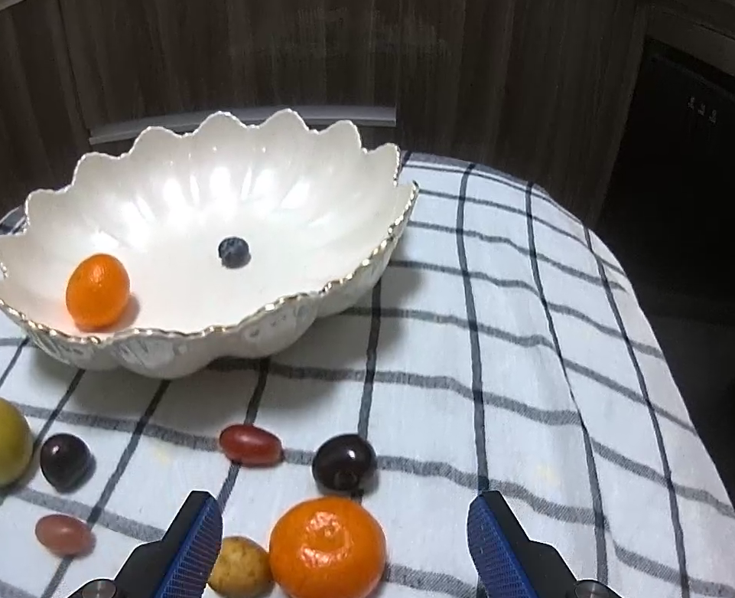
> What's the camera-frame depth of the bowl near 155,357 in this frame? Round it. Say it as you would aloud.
Nineteen centimetres.
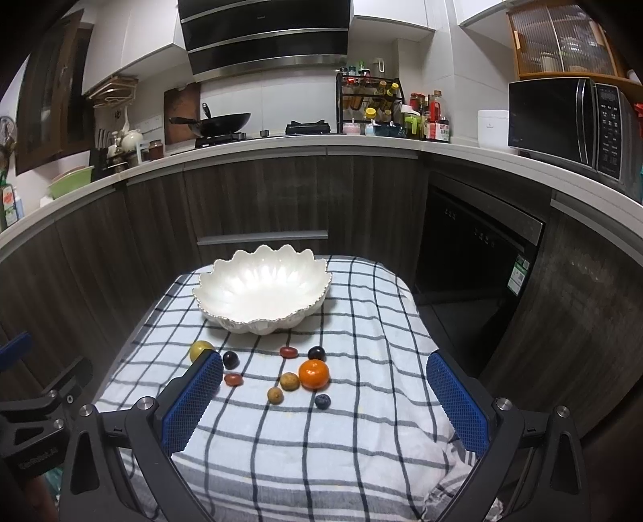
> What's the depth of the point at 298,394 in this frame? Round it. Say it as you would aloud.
Thirty-three centimetres.
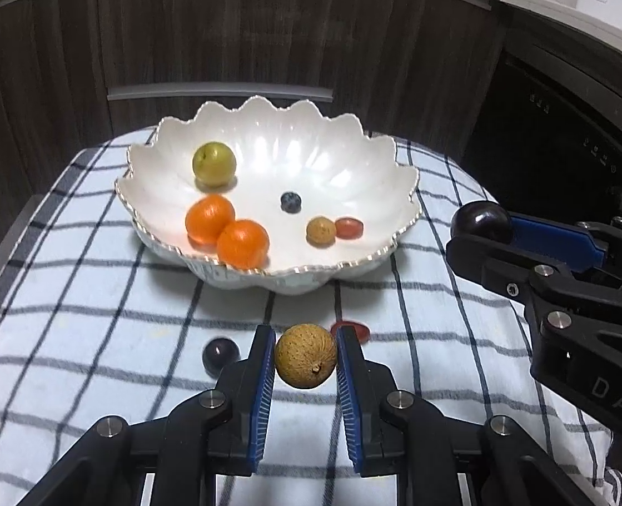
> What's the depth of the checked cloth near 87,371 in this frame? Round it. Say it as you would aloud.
Twenty centimetres.
